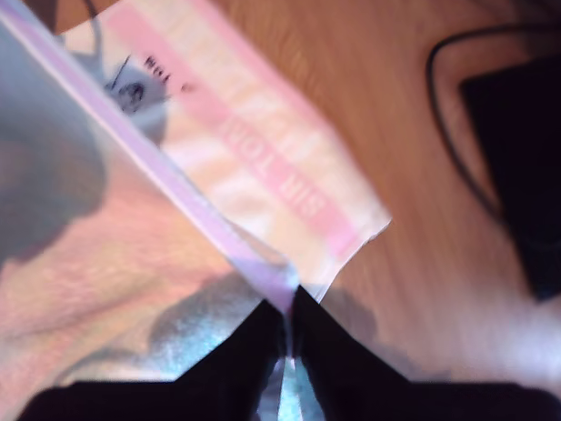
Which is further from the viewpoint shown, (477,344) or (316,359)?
(477,344)

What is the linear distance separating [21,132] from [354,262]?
0.693ft

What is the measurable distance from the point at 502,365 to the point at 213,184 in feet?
0.813

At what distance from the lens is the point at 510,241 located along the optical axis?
0.321 metres

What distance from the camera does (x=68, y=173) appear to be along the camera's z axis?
0.223m

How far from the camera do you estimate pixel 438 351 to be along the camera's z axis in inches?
11.40

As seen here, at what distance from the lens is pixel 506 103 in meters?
0.329

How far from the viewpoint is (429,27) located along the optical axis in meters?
0.325

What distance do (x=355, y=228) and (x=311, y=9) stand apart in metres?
0.160

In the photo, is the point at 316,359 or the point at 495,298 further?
the point at 495,298

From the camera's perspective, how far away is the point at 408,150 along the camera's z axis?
0.305 m

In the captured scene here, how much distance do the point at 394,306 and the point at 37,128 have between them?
9.58 inches

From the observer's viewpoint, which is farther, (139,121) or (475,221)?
(475,221)

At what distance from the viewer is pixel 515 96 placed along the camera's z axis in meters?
0.332

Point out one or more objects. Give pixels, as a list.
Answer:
- hem (168, 186)

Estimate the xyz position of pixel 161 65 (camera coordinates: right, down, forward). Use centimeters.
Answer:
(-7.5, -9.0, 25.9)

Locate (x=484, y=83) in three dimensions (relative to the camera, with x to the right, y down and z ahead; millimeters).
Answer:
(160, -100, 325)

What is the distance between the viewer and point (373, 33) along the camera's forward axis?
309 millimetres
